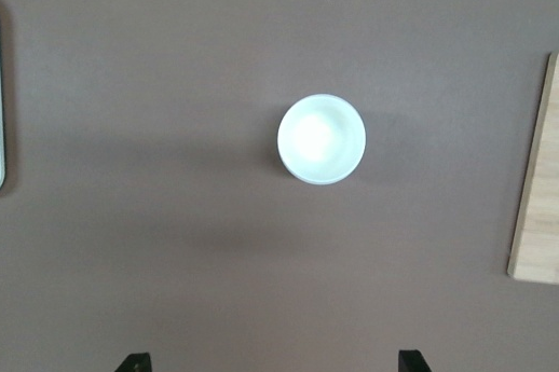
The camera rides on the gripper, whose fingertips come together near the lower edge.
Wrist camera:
Operator: Lateral shift needed to align the end effector with the cup?
(A) left: 1.2 inches
(B) right: 1.2 inches
Robot: B
Operator: How far must the jaws travel forward to reach the level of the cup?
(A) 4.4 inches
(B) 9.4 inches
Robot: B
Operator: How much do I need to move up or down, in my own frame, to center the gripper on the cup?
(A) up: 3.7 inches
(B) down: 3.7 inches
Robot: A
